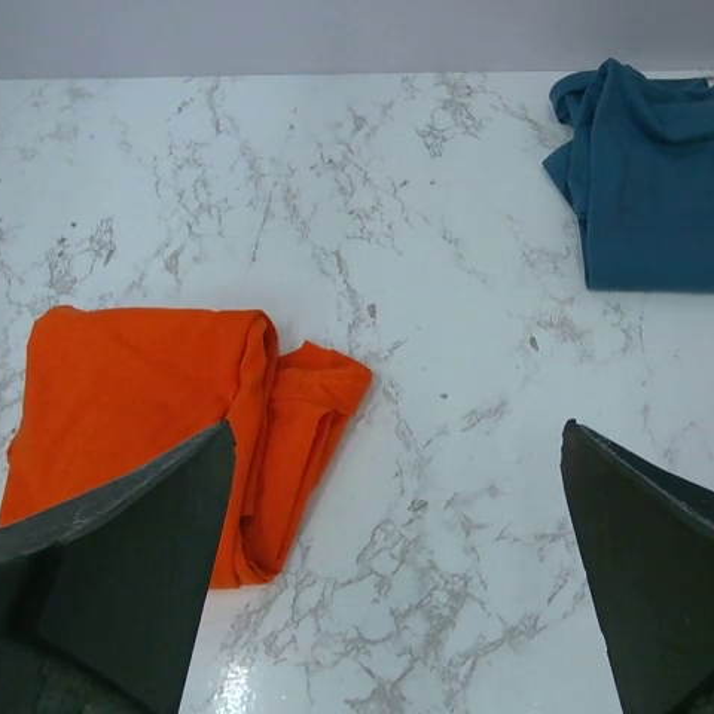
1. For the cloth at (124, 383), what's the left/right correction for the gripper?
Something like 19.0 cm left.
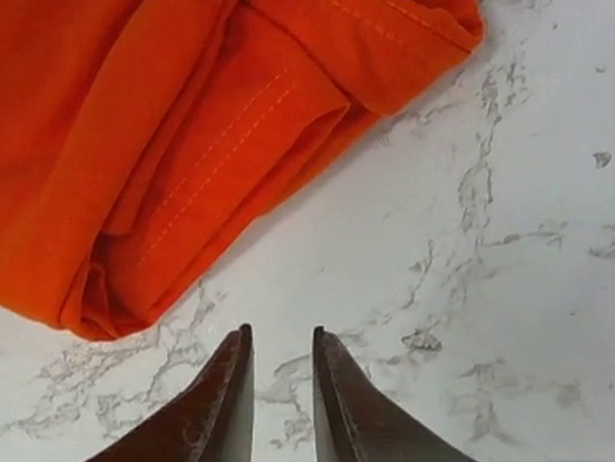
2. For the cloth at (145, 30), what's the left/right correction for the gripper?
Something like 4.1 cm left.
